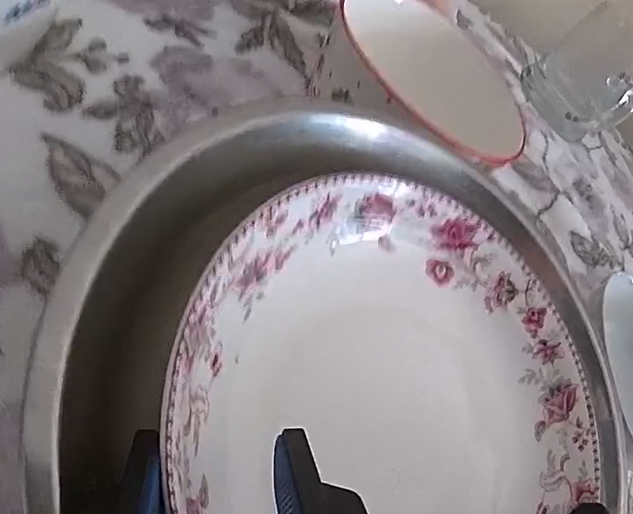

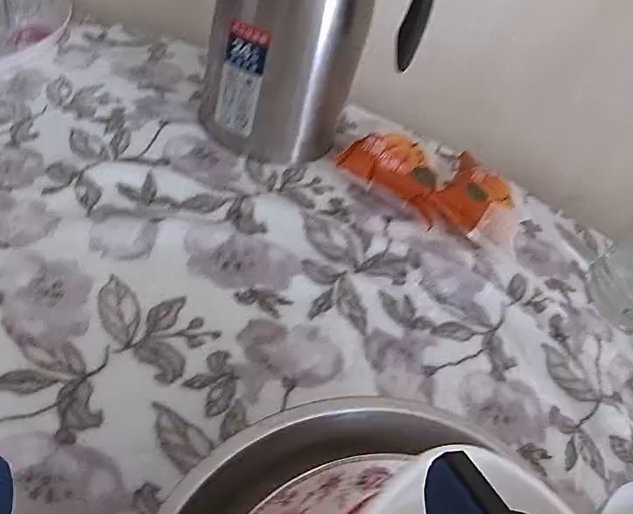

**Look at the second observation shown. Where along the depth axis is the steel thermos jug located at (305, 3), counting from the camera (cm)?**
I'd say 36.8 cm.

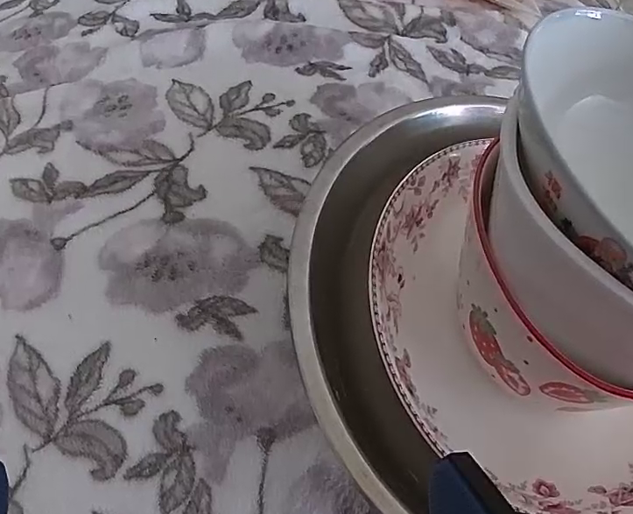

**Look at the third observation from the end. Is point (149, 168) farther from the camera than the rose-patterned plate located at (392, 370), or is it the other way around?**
It's the rose-patterned plate located at (392, 370).

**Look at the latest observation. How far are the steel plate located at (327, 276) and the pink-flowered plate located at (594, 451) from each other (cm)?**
The distance is about 13.8 cm.

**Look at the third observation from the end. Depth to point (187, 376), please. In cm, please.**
Its depth is about 12.4 cm.

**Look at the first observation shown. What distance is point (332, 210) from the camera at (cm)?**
It's roughly 17.4 cm from the lens.

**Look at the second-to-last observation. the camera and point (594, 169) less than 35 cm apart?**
no

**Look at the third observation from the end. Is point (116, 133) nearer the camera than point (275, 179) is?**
no

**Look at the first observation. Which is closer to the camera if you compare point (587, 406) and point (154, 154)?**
Point (154, 154) is in front.

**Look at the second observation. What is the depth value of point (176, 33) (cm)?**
It's about 59.0 cm away.

